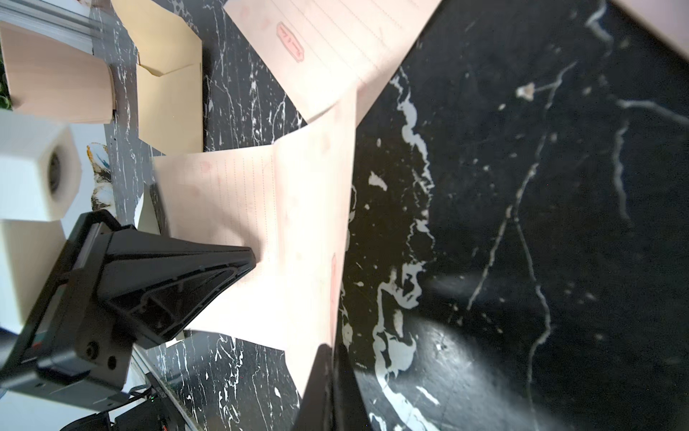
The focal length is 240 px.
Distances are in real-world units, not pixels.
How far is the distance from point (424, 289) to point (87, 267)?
6.56 inches

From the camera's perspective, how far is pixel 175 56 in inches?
9.53

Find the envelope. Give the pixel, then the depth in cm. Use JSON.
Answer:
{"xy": [171, 92], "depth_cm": 26.3}

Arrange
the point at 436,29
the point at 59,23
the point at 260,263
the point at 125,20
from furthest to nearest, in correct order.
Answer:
the point at 59,23 > the point at 125,20 > the point at 260,263 > the point at 436,29

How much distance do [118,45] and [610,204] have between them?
24.07 inches

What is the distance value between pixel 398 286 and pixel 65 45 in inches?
25.63

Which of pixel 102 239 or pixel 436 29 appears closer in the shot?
pixel 436 29

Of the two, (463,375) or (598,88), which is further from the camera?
(463,375)

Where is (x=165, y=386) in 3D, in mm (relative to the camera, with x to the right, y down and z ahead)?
(-301, 281, 430)

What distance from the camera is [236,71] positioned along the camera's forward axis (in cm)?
18.4

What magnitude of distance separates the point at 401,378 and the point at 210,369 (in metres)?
0.257

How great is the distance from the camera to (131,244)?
13.6 centimetres

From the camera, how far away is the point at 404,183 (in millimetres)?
107

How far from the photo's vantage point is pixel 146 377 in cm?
49.3

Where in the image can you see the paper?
(305, 224)

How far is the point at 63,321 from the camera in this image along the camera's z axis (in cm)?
10.5

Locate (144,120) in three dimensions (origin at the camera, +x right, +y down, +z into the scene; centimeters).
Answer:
(-26.7, -12.9, 33.9)

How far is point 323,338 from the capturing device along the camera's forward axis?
5.53 inches

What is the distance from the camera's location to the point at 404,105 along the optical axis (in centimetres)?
10.3
